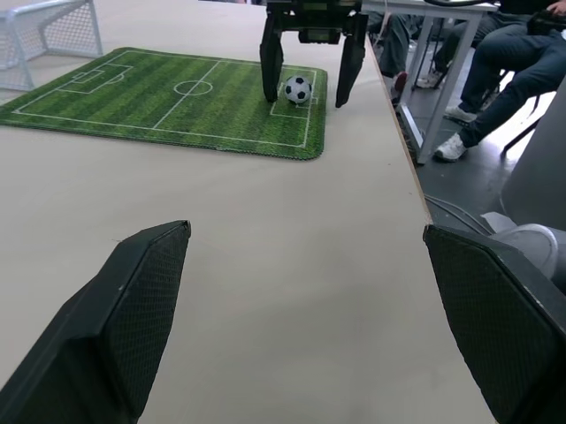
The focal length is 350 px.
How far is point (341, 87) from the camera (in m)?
0.273
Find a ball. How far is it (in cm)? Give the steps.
Pixel: (297, 86)
Endpoints: (285, 90), (311, 90)
Size in the image = 311 − 285 = 26 px
Real size ≈ 2.2 cm
Distance from the camera = focal length × real size ÷ size in the image = 350 × 2.2 ÷ 26 = 29.6 cm
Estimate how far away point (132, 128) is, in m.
0.237
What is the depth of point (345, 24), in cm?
26.6
